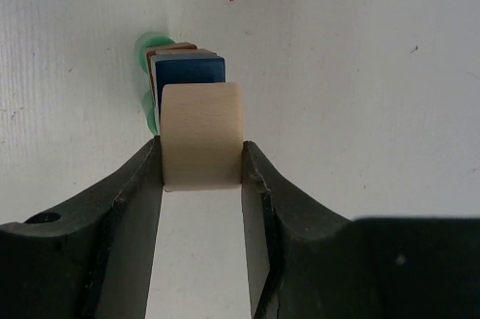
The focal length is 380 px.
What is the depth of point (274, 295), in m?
0.065
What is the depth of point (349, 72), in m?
0.368
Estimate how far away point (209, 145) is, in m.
0.135
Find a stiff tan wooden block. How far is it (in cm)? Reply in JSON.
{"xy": [201, 137], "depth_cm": 13.5}
